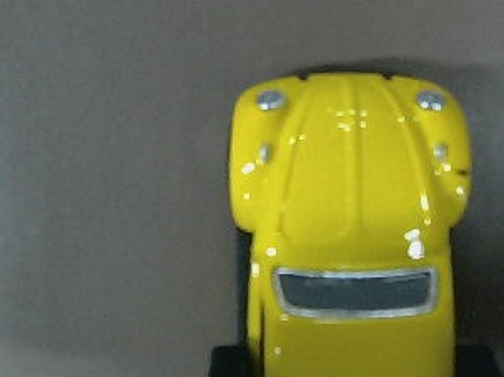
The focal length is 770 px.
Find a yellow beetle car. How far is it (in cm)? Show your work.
Location: (351, 163)
Opposite edges: (248, 288), (451, 288)
Apparent span = 451 - 248 = 203 px
True span ≈ 3.8 cm
Depth = focal length × true span / apparent span = 770 × 3.8 / 203 = 14.4 cm
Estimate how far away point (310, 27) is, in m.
0.168
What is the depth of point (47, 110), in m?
0.170
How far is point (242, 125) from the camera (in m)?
0.152
